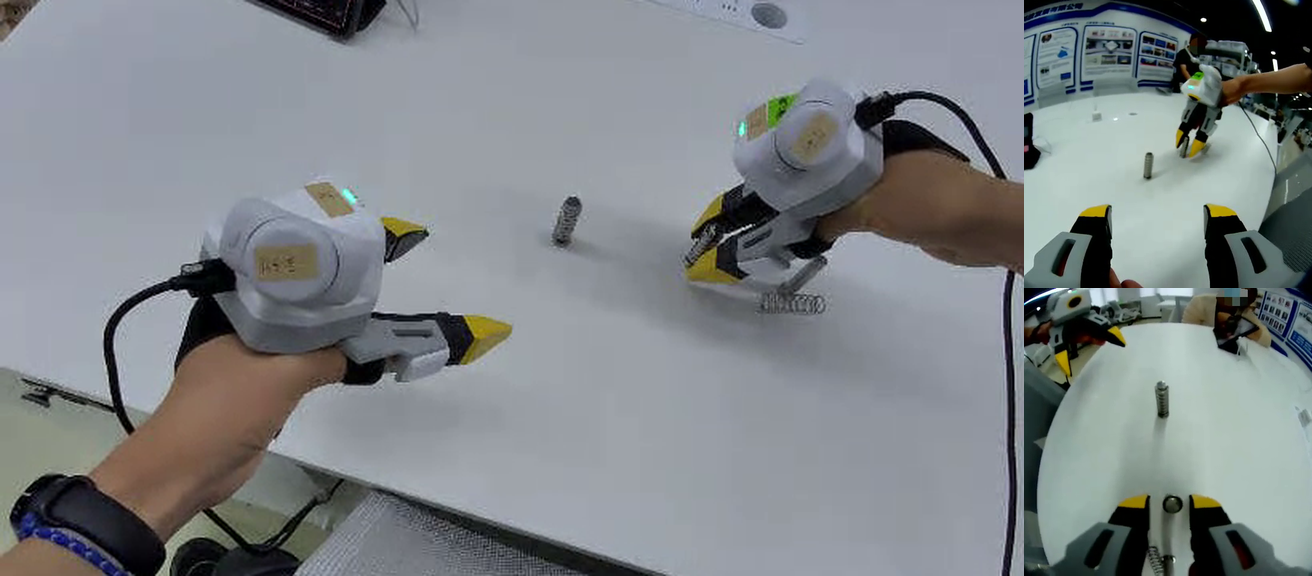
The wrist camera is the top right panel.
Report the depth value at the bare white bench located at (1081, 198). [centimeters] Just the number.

16.7

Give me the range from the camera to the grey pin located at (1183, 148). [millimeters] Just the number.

308

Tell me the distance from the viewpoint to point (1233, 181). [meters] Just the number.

0.266

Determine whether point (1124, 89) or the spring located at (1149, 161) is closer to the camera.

spring located at (1149, 161)

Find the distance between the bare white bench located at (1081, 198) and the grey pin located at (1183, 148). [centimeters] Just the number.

24.7

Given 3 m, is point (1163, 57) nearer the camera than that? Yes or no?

Yes.

